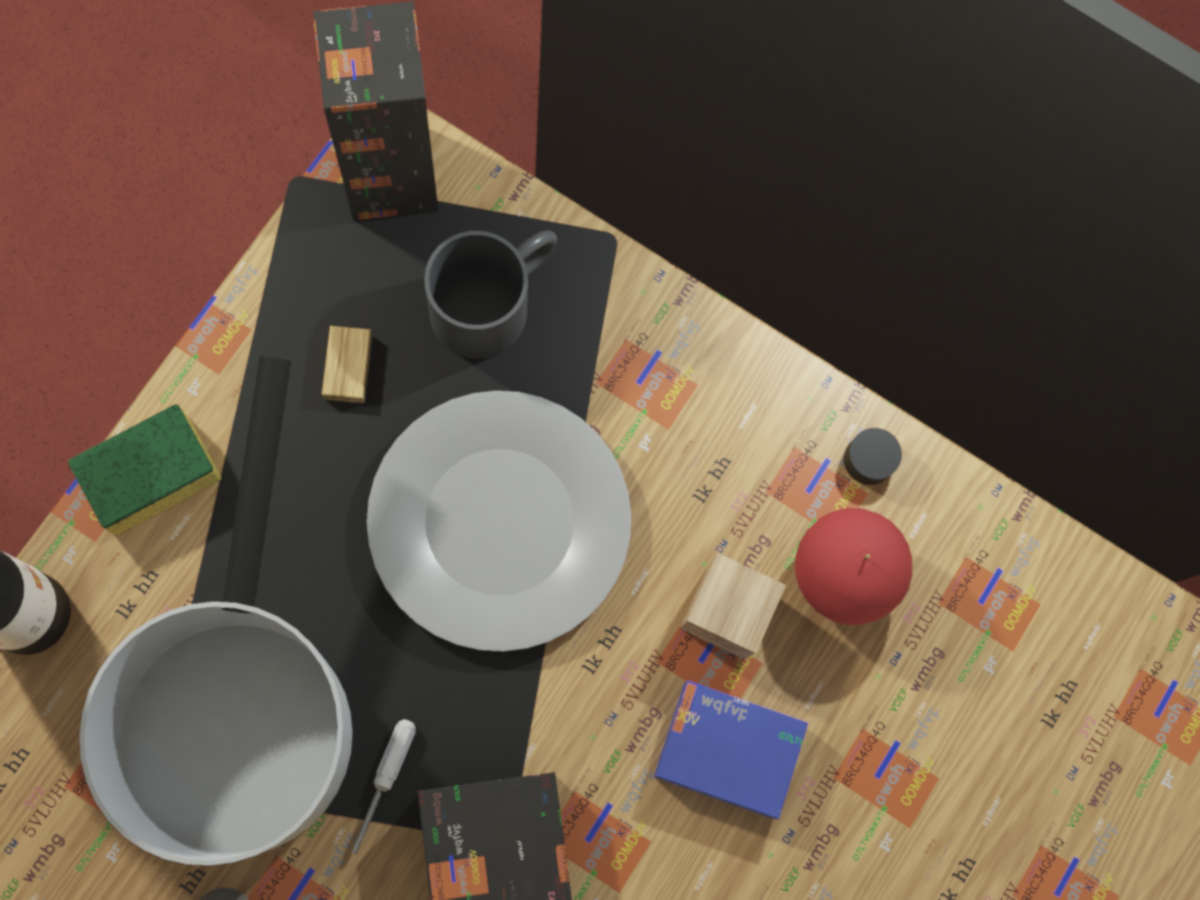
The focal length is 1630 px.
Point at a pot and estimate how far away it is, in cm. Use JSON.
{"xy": [220, 702], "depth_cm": 115.8}
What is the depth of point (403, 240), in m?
1.244
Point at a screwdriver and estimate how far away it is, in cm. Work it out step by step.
Position in the image: (388, 770)
Endpoints: (353, 853), (408, 721)
Size in pixels = √((408 - 353)² + (853 - 721)²) = 143 px
Physical size ≈ 9.8 cm
Distance from the camera = focal length × physical size / size in pixels = 1630 × 9.8 / 143 = 111.7 cm
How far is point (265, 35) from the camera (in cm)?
225.3
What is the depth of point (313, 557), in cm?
118.8
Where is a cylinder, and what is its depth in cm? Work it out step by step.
Position in the image: (872, 456)
Endpoints: (852, 476), (893, 435)
Size in pixels = √((893 - 852)² + (476 - 435)²) = 58 px
Physical size ≈ 4.4 cm
Distance from the camera = focal length × physical size / size in pixels = 1630 × 4.4 / 58 = 123.7 cm
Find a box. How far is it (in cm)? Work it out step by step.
Position in the image: (377, 108)
Endpoints: (326, 116), (425, 105)
Size in pixels = √((425 - 326)² + (116 - 105)²) = 100 px
Physical size ≈ 6.5 cm
Distance from the camera = focal length × physical size / size in pixels = 1630 × 6.5 / 100 = 106.0 cm
